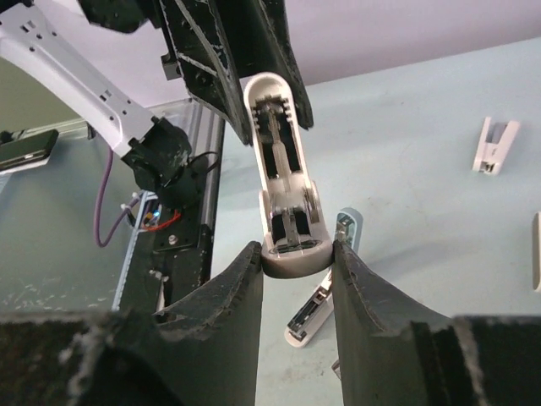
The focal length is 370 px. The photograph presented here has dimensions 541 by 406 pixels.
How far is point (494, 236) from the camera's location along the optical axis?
17.45 inches

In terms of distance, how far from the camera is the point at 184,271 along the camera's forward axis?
0.537 metres

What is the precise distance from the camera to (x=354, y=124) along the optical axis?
644mm

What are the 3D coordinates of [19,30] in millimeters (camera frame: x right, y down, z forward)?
(-288, -200, 441)

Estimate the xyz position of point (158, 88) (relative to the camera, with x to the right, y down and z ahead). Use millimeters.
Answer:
(-245, -253, 822)

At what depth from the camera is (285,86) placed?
16.6 cm

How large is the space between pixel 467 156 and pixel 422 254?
0.616 ft

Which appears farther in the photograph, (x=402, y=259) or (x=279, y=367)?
(x=402, y=259)

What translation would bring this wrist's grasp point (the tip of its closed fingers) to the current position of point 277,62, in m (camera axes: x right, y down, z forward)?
(-0.007, -0.085, 0.023)

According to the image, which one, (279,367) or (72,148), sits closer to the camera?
(279,367)

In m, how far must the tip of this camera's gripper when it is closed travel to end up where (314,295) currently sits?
0.303

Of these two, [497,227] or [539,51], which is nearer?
[497,227]

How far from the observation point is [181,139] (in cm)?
54.2

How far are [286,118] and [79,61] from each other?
1.394ft

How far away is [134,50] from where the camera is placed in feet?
2.485

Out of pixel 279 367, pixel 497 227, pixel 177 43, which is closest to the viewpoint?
pixel 177 43

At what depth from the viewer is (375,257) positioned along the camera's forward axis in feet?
1.546

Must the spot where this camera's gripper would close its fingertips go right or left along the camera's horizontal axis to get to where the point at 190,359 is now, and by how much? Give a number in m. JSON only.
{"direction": "left", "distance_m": 0.022}

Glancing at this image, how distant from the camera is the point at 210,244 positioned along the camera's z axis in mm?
567

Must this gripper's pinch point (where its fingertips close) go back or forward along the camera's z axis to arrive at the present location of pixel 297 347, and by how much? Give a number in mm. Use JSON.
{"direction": "forward", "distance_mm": 277}

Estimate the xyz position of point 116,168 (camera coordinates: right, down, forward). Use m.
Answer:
(-0.301, -0.067, 0.738)

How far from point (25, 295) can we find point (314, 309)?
459 mm

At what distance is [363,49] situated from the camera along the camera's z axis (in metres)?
0.742

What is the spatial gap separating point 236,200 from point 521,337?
22.74 inches

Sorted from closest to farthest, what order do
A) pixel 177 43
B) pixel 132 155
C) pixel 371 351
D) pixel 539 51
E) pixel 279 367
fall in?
pixel 371 351 < pixel 177 43 < pixel 279 367 < pixel 132 155 < pixel 539 51

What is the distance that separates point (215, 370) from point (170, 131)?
20.01 inches

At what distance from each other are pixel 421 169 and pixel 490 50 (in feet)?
1.145
